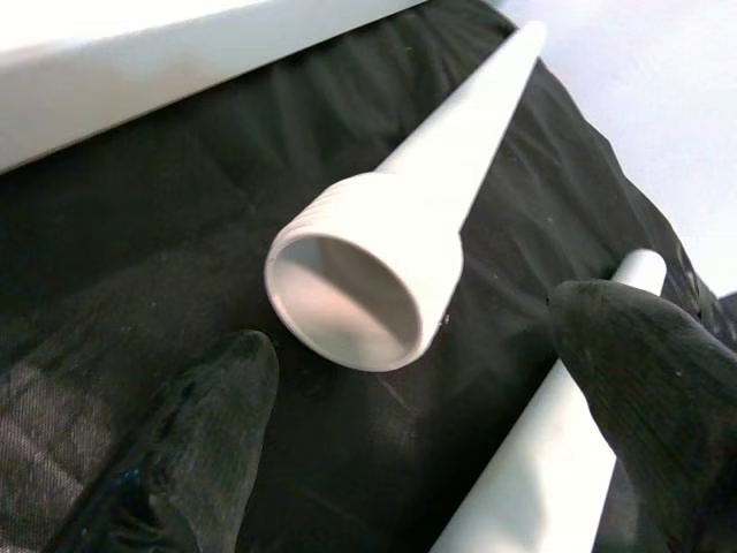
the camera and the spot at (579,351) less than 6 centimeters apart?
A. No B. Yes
A
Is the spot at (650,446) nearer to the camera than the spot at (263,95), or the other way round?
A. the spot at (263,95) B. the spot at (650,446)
B
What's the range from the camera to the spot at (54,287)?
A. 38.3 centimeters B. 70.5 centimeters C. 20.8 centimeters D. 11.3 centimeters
D
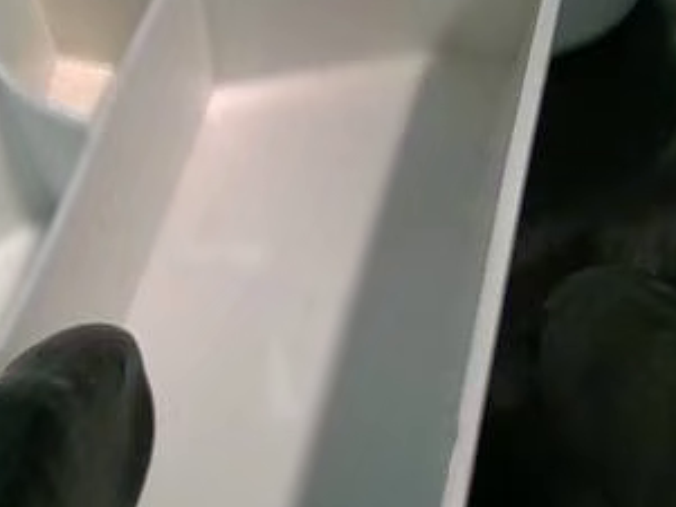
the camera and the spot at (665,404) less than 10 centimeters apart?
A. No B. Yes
B
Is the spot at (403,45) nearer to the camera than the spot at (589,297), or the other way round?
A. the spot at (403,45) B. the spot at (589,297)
B
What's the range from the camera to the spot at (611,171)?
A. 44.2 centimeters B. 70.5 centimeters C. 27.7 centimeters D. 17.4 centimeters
D
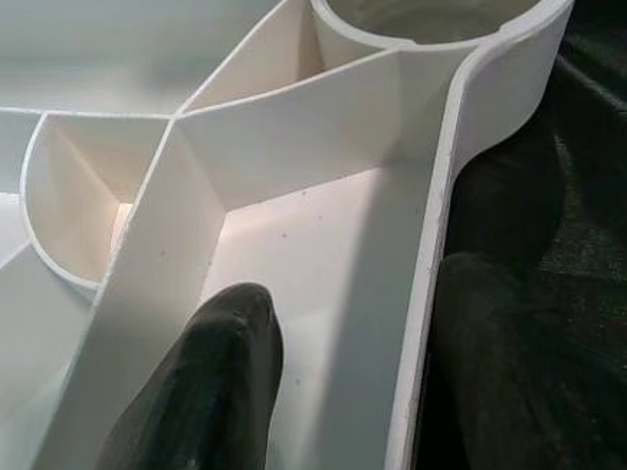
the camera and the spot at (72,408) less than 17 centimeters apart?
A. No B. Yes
B
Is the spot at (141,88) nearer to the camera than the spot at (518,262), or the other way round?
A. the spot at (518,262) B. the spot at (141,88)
A
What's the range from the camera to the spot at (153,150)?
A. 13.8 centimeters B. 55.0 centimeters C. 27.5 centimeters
A
